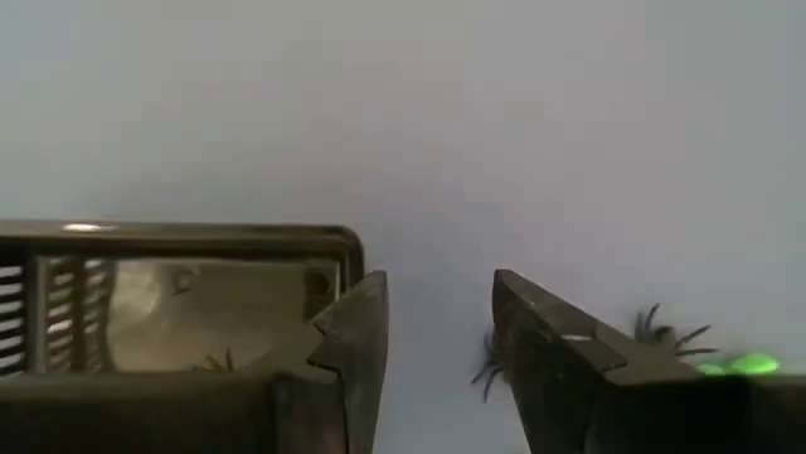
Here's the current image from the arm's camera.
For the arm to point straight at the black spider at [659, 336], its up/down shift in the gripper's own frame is 3.7 cm down.
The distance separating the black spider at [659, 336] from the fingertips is 10.0 cm.
